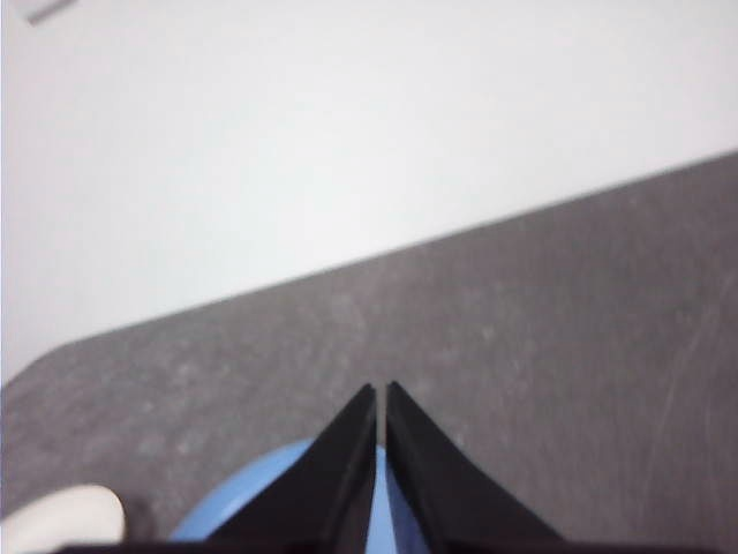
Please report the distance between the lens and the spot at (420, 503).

The estimated depth of the spot at (420, 503) from the camera is 77mm.

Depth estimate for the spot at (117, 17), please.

The camera sees the spot at (117, 17) at a depth of 669mm.

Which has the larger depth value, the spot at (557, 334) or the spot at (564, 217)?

Looking at the spot at (557, 334) and the spot at (564, 217), the one further back is the spot at (564, 217).

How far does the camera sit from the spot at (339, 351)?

Measured from the camera, the spot at (339, 351) is 583mm away.

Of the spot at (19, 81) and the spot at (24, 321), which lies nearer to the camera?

Between the spot at (19, 81) and the spot at (24, 321), the lens is nearest to the spot at (19, 81).

